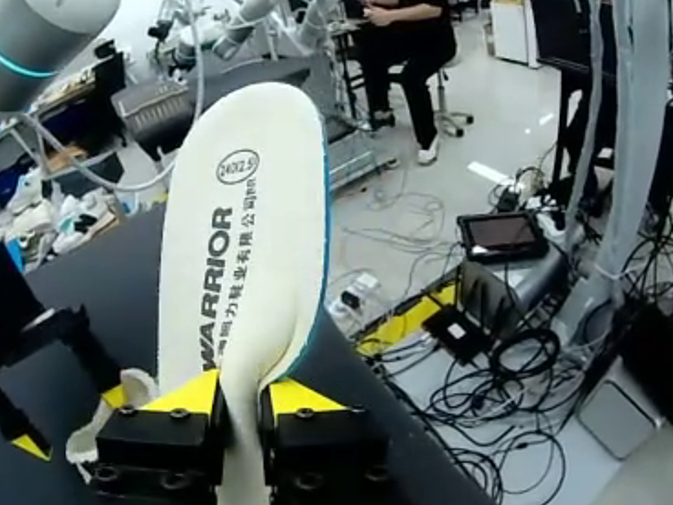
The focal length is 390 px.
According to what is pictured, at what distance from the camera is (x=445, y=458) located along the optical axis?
11.84 inches

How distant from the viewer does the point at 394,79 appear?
110.35 inches

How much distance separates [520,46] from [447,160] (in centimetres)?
220.4

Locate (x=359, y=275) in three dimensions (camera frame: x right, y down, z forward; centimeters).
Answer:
(9.4, 9.2, 156.7)

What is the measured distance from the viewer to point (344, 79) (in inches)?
81.51

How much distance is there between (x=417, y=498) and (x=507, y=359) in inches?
34.95

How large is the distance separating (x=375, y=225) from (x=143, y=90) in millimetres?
1173

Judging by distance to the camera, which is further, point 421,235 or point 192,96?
point 421,235

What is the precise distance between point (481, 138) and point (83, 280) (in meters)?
2.334

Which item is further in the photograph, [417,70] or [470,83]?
[470,83]

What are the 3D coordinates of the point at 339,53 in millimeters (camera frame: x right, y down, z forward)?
(59, -1066, 1910)

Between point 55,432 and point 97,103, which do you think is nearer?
point 55,432

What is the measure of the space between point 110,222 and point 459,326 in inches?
47.45

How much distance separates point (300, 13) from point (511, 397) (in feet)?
6.292

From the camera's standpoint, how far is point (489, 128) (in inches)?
92.55

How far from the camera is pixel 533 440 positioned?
2.789 ft

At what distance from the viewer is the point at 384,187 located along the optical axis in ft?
6.569

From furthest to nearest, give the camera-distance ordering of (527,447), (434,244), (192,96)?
1. (434,244)
2. (192,96)
3. (527,447)

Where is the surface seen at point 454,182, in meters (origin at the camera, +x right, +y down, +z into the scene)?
(0.634, -0.357, 1.959)

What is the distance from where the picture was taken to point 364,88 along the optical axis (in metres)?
2.558

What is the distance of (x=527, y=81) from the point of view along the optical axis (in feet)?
9.670

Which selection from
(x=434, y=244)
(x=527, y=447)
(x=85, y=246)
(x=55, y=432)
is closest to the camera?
(x=55, y=432)

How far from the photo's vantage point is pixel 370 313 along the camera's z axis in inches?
54.38
